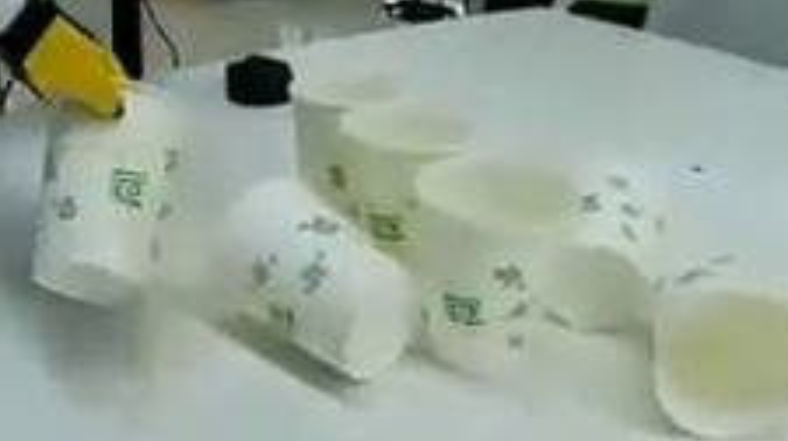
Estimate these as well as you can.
<question>The paper cup @ (x=299, y=267), length end to end?
(1) 4.9 cm (2) 10.3 cm</question>
<answer>2</answer>
